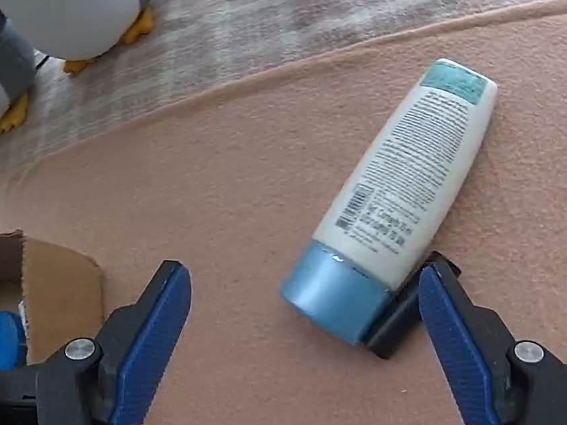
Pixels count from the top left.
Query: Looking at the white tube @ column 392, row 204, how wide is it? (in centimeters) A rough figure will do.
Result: Approximately 4cm.
